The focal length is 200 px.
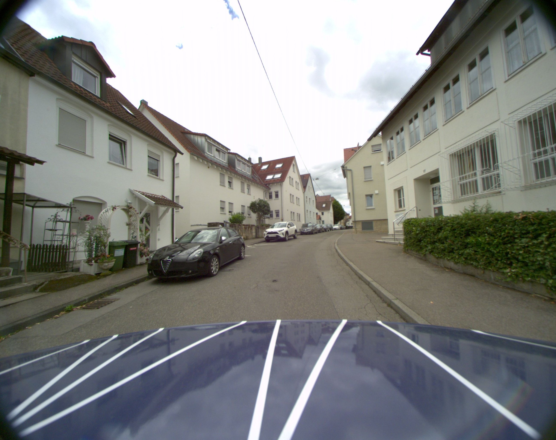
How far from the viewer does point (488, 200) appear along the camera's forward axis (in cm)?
661

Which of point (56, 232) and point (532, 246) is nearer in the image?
point (532, 246)

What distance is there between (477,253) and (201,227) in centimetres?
1502

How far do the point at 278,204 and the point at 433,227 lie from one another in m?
23.0

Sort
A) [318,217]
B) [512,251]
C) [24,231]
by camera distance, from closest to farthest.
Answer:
[512,251] < [24,231] < [318,217]

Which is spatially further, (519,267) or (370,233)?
(370,233)

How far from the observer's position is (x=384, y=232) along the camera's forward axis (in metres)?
19.3

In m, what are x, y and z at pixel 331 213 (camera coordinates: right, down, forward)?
(15.83, -2.72, 59.05)

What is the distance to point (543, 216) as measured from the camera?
5231 millimetres

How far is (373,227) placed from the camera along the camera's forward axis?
19622 millimetres

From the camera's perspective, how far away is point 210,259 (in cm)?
561

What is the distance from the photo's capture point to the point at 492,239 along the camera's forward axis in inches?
145

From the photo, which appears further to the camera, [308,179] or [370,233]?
[308,179]

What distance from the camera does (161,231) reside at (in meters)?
10.3

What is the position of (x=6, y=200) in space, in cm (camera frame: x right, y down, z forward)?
(-622, -49, 447)

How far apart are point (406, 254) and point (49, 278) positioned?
10861 mm

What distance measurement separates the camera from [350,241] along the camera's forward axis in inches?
561

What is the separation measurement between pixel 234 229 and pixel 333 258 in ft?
32.7

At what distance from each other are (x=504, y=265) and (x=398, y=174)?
9.83m

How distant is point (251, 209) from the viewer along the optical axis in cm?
2207

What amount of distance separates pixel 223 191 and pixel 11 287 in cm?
1580

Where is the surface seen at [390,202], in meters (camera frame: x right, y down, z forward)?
(7.50, -1.30, 13.14)

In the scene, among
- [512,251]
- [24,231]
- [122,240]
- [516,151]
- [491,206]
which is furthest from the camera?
[122,240]
